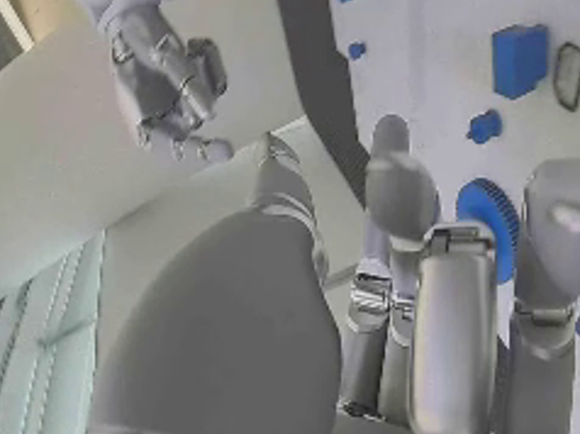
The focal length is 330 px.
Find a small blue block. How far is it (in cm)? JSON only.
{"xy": [517, 52], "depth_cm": 11.0}
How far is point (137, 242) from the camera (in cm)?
153.7
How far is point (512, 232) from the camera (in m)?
0.184
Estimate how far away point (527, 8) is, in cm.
11.9
